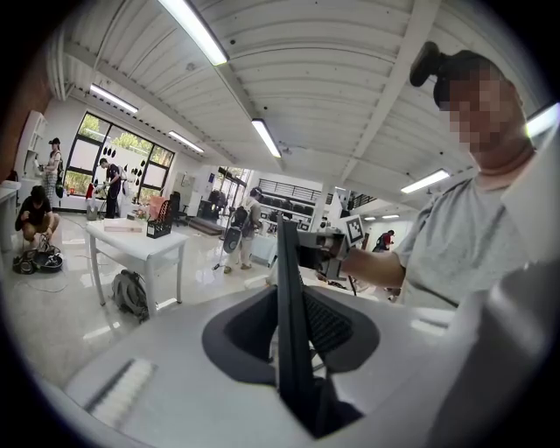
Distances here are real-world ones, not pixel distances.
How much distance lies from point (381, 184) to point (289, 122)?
3.02 m

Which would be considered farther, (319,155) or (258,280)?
(319,155)

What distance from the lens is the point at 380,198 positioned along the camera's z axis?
351.7 centimetres

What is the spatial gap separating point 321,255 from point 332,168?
12.052ft

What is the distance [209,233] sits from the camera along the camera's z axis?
4.10 m

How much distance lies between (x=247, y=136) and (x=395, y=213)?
5969mm

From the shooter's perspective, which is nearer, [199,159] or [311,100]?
[311,100]

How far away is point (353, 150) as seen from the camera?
2.33 metres

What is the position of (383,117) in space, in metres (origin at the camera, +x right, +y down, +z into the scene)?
(1.206, -1.261, 1.105)

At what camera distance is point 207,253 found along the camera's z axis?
274.9 centimetres

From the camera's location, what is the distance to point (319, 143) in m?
2.48

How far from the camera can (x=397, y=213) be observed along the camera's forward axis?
4382mm

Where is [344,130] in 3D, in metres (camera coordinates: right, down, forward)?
(1.032, -1.557, 1.870)

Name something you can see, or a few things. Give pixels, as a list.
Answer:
- handset (293, 324)

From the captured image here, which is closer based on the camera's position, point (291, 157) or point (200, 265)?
point (200, 265)

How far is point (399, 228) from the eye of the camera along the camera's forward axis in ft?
13.59

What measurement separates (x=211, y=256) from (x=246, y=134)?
2961 millimetres

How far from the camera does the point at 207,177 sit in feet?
15.78
